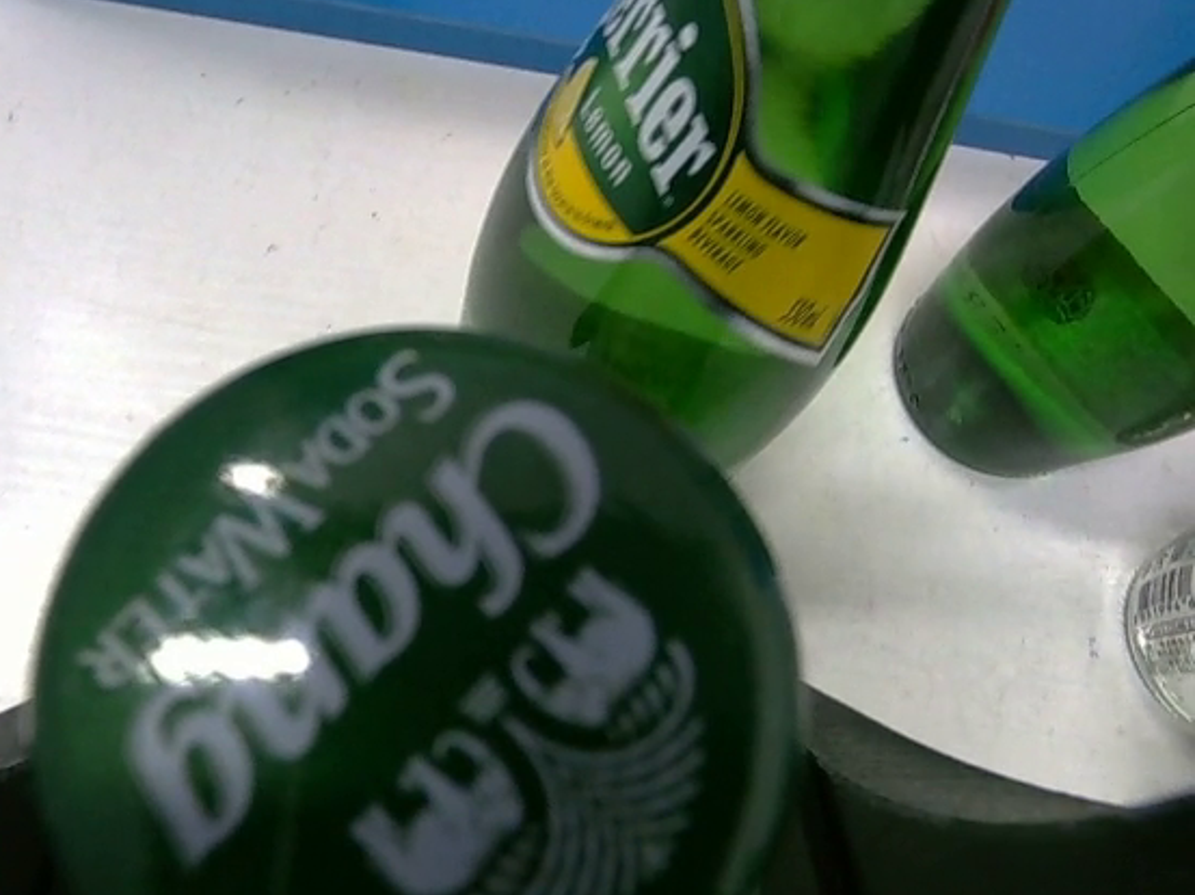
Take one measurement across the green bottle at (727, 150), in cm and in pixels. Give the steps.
True span ≈ 4.8 cm
Opposite edges: (573, 65), (902, 246)
Apparent span = √((902 - 573)² + (246 - 65)²) = 376 px
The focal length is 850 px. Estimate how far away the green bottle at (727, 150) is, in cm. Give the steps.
Distance = focal length · true span / apparent span = 850 · 4.8 / 376 = 10.9 cm
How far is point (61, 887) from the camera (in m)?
0.07
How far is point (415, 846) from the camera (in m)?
0.06
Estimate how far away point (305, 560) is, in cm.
7.0
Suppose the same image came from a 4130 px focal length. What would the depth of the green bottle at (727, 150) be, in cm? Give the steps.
Distance = focal length · true span / apparent span = 4130 · 4.8 / 376 = 52.7 cm
